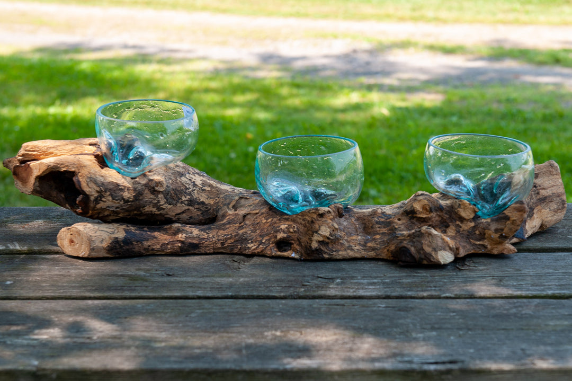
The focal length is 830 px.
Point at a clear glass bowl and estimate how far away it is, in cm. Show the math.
Position in the image: (480, 170)
Endpoints: (425, 157), (533, 181)
Size in the image = √((533 − 425)² + (181 − 157)²) = 111 px
True size ≈ 11.3 cm
Distance from the camera = focal length × true size ÷ size in the image = 830 × 11.3 ÷ 111 = 84.5 cm
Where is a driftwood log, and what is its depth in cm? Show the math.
Position in the image: (256, 222)
Endpoints: (15, 182), (560, 218)
Size in the image = √((560 − 15)² + (218 − 182)²) = 546 px
True size ≈ 56.6 cm
Distance from the camera = focal length × true size ÷ size in the image = 830 × 56.6 ÷ 546 = 86.0 cm
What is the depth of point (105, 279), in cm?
81.5
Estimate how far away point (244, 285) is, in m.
0.798
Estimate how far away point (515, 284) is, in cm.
79.9
